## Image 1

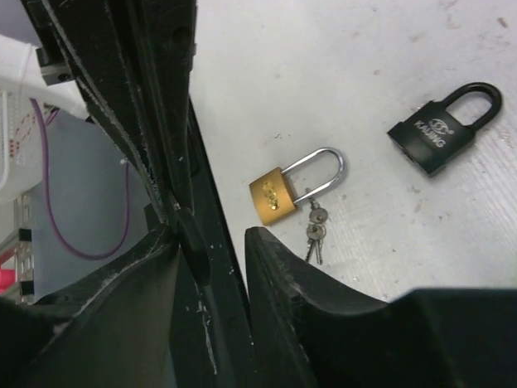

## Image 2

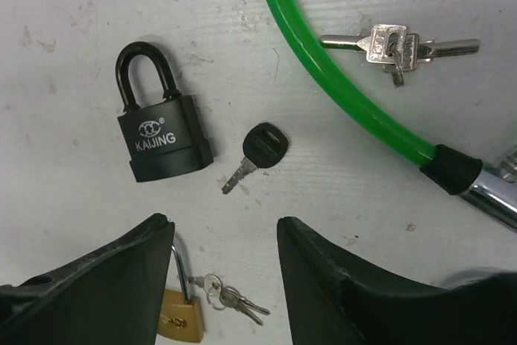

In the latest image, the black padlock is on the left.
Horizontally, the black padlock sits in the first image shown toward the right.
